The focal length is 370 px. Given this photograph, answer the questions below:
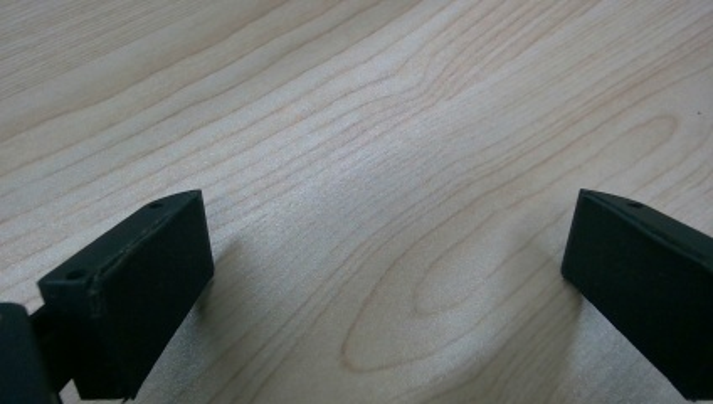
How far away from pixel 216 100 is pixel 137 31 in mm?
36

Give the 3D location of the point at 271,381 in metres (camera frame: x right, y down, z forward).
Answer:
(-0.016, 0.033, 0.066)

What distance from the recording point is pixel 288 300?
7.2 centimetres

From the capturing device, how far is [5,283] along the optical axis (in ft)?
0.238

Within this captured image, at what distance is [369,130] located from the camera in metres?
0.088

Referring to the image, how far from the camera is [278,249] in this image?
7.6cm

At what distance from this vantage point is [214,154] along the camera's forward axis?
8.5 cm

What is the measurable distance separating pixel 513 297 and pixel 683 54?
0.290 feet

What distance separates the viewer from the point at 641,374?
6.7cm

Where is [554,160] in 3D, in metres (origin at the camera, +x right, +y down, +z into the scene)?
(0.046, -0.010, 0.085)

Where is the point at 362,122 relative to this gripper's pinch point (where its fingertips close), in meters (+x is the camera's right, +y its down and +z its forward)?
(-0.008, -0.027, -0.024)

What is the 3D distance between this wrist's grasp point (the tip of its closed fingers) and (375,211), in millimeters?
35

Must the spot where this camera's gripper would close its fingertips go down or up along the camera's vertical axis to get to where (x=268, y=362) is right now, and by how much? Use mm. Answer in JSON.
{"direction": "down", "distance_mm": 22}

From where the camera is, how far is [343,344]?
2.71 inches

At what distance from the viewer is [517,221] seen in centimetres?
7.9

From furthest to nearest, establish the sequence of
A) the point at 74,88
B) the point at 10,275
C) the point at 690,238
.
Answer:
the point at 74,88 → the point at 10,275 → the point at 690,238

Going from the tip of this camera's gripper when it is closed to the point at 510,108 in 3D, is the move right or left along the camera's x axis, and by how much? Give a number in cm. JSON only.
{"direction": "right", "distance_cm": 2.9}

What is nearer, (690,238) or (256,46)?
(690,238)

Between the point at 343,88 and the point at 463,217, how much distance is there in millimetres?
44

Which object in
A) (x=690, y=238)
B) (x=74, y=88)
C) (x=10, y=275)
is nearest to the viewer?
(x=690, y=238)

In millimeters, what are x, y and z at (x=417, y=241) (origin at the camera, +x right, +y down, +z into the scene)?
(13, 8, 77)

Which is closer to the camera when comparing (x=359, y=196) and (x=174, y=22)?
(x=359, y=196)

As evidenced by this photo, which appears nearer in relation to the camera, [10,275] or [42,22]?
[10,275]

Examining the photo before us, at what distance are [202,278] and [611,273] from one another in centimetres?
7.0

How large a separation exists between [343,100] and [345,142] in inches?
0.50

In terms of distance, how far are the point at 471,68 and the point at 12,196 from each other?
114 mm

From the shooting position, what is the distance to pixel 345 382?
0.218 feet
